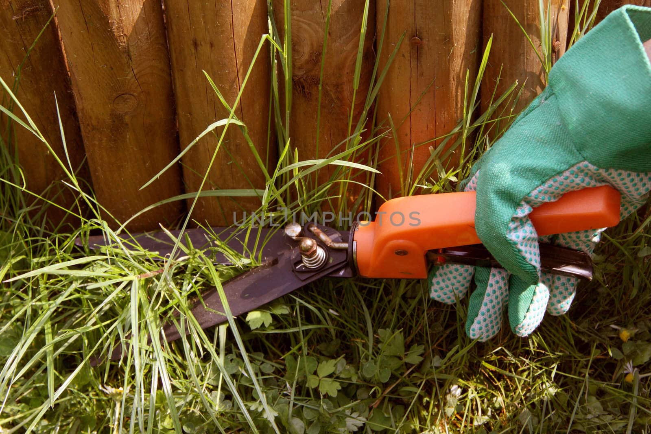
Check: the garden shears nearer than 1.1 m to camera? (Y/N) Y.
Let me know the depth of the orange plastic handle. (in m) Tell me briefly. Somewhere near 0.419 m.
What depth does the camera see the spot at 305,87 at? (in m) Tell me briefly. Somewhere near 0.488 m.
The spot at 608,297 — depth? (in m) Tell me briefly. Close to 0.510 m.
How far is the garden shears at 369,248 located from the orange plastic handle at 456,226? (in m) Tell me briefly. Roughly 0.062 m.
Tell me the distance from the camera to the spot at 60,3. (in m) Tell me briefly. Around 0.461 m.
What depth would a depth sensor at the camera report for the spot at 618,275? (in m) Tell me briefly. Around 0.511 m.
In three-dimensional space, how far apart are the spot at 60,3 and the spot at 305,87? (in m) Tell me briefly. 0.157 m
